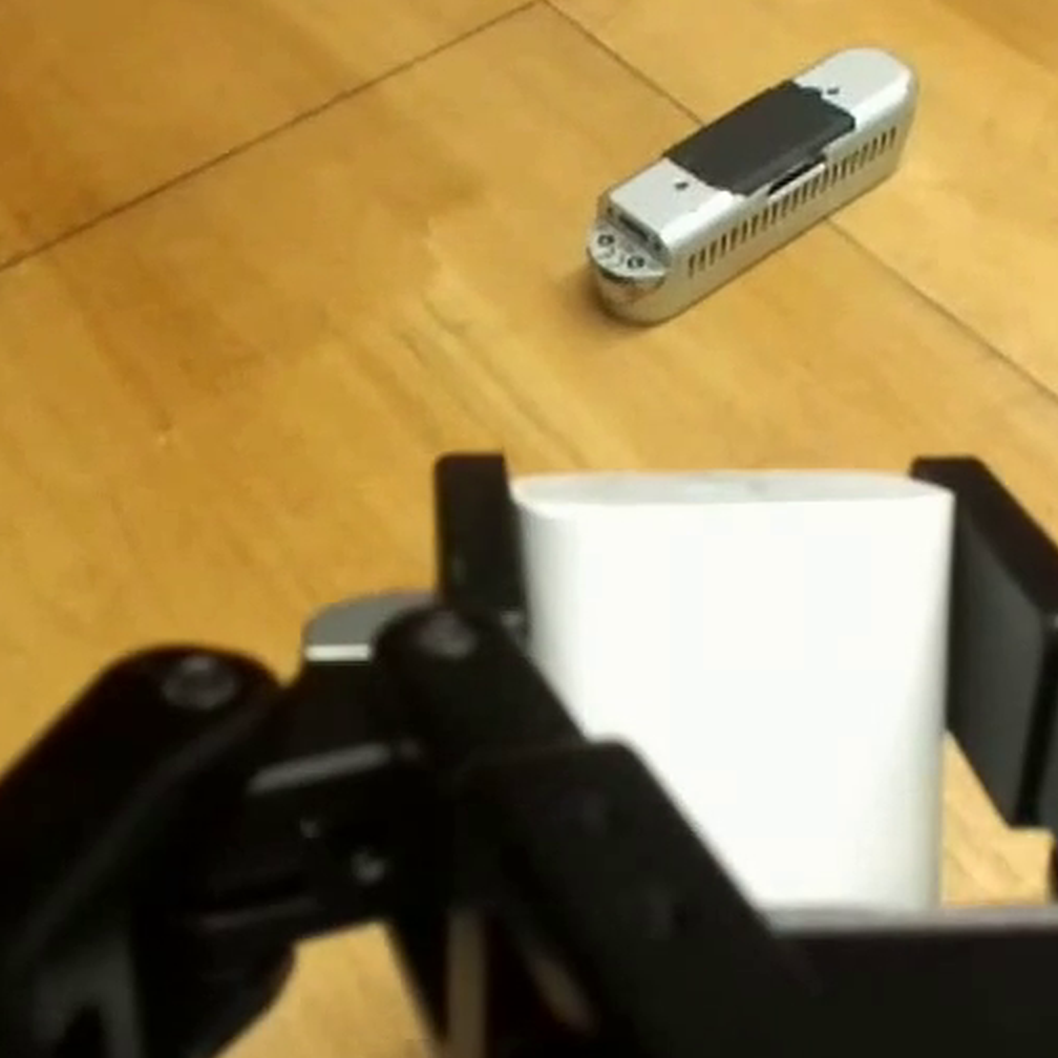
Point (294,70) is 0.0 centimetres above the table.
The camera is 24.0 centimetres above the table.
